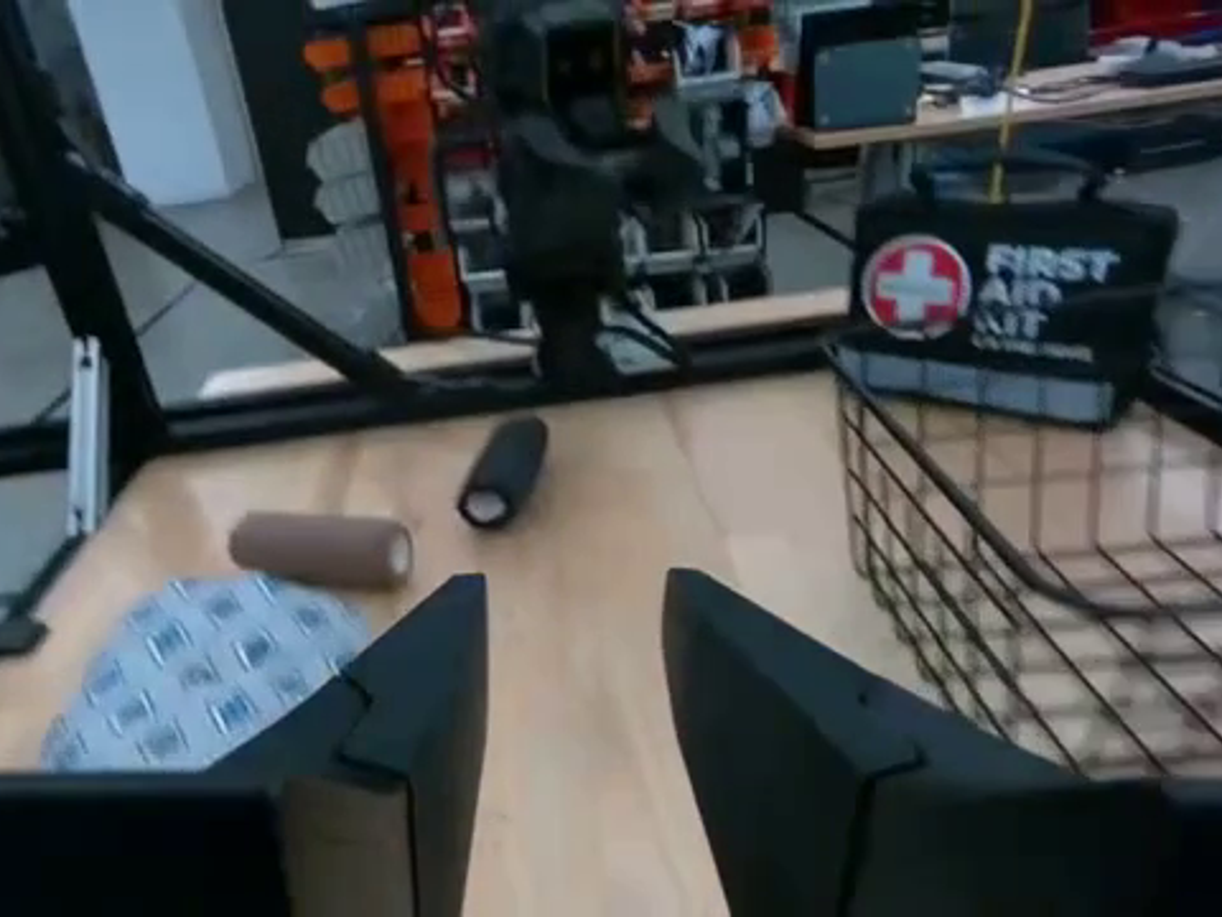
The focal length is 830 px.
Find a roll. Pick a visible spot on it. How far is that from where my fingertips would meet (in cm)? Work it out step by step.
Where the fingertips would meet: pixel (572, 607), depth: about 10.9 cm
Roll: pixel (350, 551), depth: about 46.0 cm
Ahead = object depth - fingertip depth = 46.0 - 10.9 = 35.1 cm
Right of the fingertips: about -9.0 cm
Down from the fingertips: about 2.9 cm
Total distance = sqrt(ahead^2 + right^2 + down^2) = sqrt(35.1^2 + (-9.0)^2 + 2.9^2) = 36.4 cm
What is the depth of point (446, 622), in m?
0.087
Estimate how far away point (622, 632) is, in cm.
40.9
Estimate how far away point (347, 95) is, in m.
2.437
